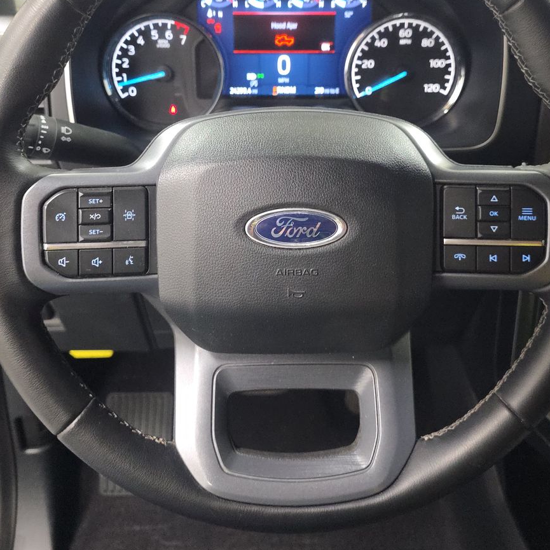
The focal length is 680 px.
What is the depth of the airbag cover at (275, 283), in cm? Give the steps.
Opposite edges: (157, 230), (433, 230)
Physical size ≈ 16.7 cm
Size in pixels = 433 − 157 = 276 px
Distance = focal length × physical size / size in pixels = 680 × 16.7 / 276 = 41.1 cm
